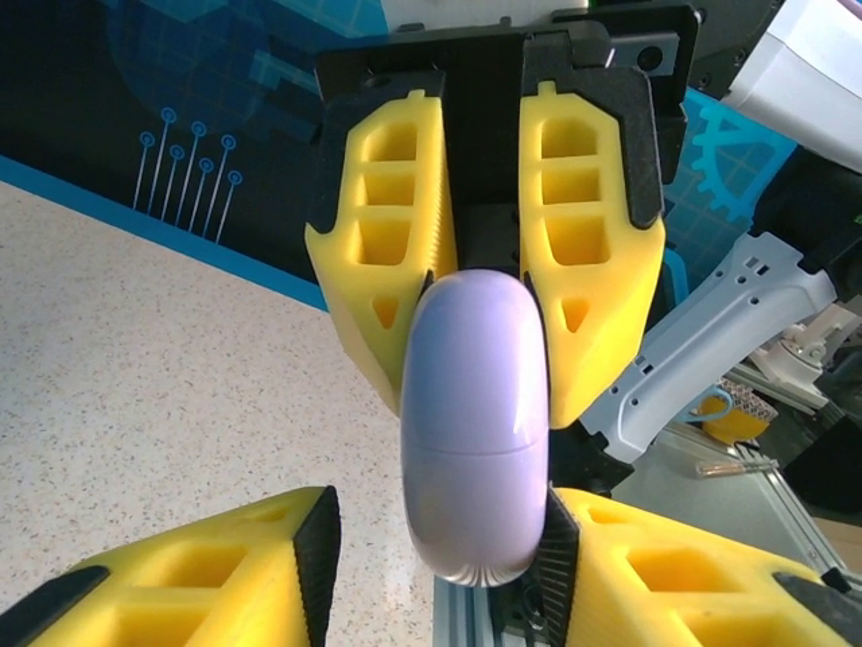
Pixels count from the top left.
The lilac case — how long is it?
[1] 4.6 centimeters
[2] 1.4 centimeters
[3] 2.1 centimeters
[4] 3.1 centimeters
1
What does the lilac case measure across?
2.1 centimeters
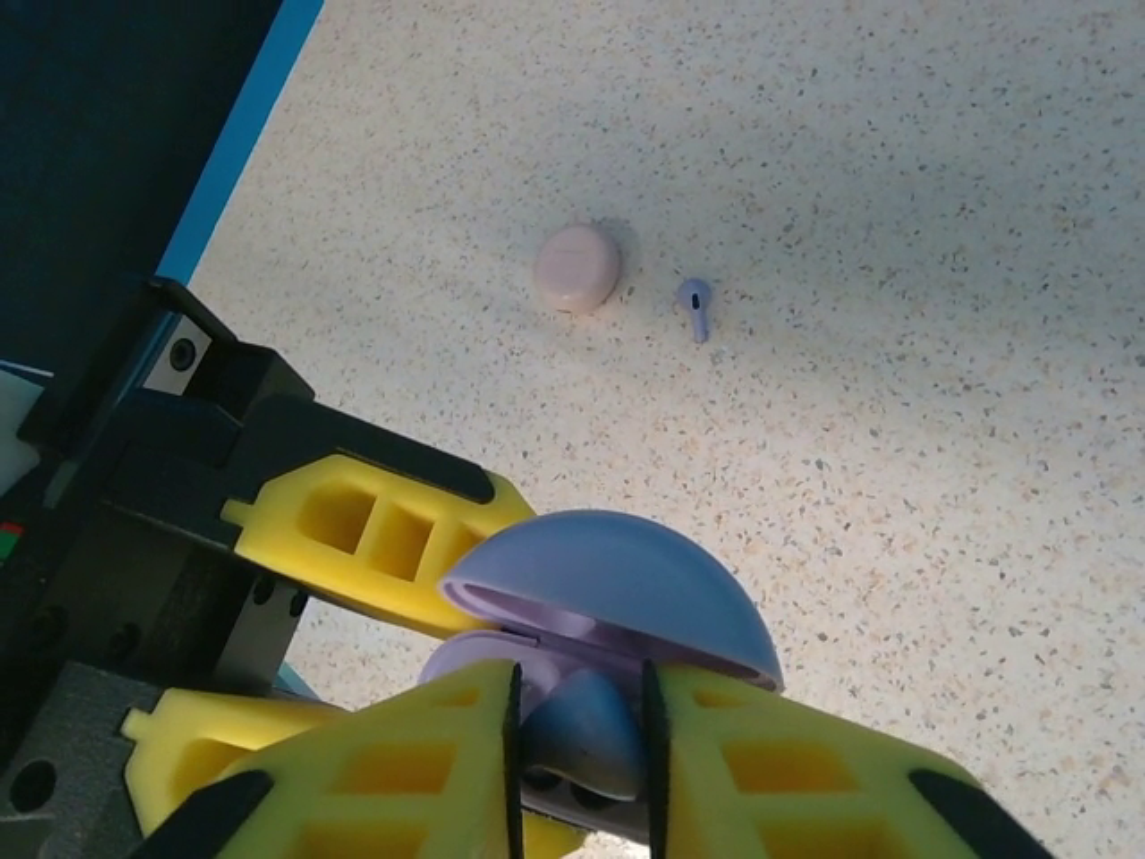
What does the pink case measure across?
[1] 3.2 centimeters
[2] 4.9 centimeters
[3] 7.6 centimeters
2
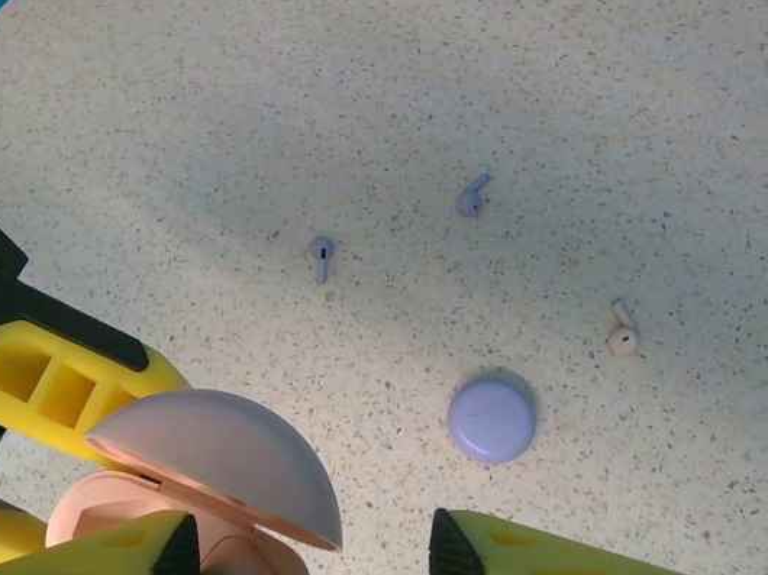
What does the closed round lilac case measure across?
[1] 2.6 centimeters
[2] 4.8 centimeters
2
